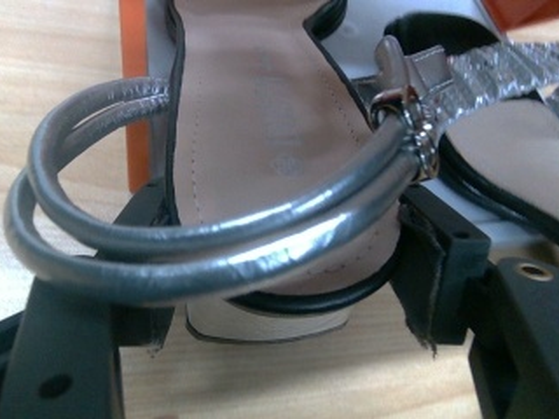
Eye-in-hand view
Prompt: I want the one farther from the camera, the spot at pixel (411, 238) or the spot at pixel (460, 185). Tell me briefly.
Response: My answer is the spot at pixel (460, 185).

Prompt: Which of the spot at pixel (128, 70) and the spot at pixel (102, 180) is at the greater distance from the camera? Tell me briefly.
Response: The spot at pixel (102, 180).

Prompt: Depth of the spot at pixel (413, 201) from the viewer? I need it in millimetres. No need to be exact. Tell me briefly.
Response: Maybe 91mm.

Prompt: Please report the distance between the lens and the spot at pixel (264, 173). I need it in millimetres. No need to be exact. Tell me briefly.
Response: 86mm from the camera.

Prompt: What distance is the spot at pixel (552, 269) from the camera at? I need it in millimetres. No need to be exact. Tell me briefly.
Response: 75mm, roughly.

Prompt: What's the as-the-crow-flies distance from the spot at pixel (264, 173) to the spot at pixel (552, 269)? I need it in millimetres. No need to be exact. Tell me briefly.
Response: approx 60mm

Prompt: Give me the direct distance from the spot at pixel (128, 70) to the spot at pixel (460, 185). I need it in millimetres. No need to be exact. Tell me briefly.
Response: Estimated: 150mm.

